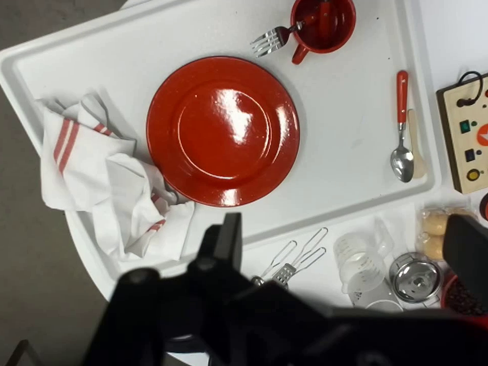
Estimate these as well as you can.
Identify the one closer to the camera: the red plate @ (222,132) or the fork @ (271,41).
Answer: The fork.
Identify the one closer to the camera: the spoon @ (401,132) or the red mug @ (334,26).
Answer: The red mug.
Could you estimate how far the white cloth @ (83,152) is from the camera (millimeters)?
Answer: Approx. 606 millimeters.
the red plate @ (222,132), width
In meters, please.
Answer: Approx. 0.254 meters.
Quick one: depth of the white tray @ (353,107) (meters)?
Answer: Approx. 0.636 meters.
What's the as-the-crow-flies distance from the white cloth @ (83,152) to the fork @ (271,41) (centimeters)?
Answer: Approx. 35.4 centimeters.
